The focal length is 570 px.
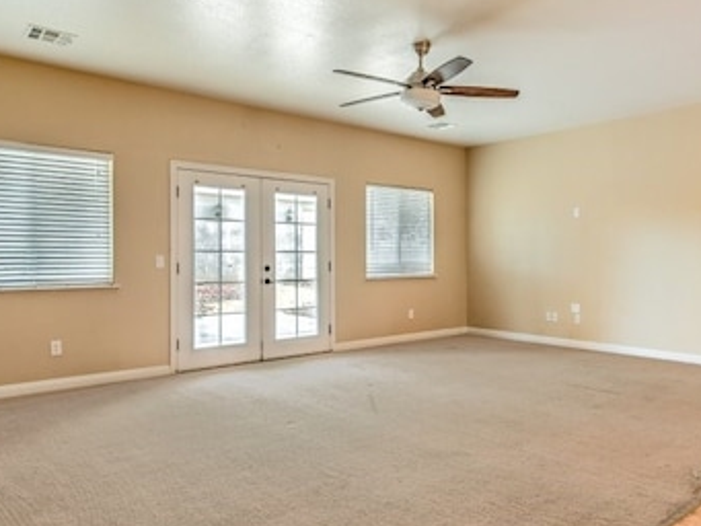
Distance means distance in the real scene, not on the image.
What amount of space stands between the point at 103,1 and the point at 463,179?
18.9ft

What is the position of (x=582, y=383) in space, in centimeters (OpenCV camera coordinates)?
(214, 110, 509)

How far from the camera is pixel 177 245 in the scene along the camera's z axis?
5947mm

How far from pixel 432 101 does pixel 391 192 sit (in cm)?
332

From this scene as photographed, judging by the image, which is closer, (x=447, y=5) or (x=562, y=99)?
(x=447, y=5)

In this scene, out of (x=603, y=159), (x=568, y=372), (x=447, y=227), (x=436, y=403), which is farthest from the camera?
(x=447, y=227)

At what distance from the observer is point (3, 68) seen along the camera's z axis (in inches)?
198

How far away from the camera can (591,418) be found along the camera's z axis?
4.01m

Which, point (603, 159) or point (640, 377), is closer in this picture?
point (640, 377)

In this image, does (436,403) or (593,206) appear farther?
(593,206)

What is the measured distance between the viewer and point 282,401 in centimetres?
472

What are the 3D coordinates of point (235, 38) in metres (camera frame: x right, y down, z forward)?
(-0.85, -1.70, 4.43)

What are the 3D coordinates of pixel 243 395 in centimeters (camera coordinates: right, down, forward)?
(-88, 112, 496)

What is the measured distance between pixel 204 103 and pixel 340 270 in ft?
8.05

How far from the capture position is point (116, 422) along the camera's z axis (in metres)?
4.25

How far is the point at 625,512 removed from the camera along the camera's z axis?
254 centimetres

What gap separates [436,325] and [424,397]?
11.6 ft

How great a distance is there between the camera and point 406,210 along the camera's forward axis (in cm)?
789

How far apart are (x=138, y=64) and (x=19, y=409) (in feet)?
9.74

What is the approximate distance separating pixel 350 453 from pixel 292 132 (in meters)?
4.30

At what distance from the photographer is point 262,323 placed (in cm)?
650

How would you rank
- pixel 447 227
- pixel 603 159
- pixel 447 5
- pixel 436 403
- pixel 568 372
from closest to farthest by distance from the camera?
pixel 447 5 → pixel 436 403 → pixel 568 372 → pixel 603 159 → pixel 447 227

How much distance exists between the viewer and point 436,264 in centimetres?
823
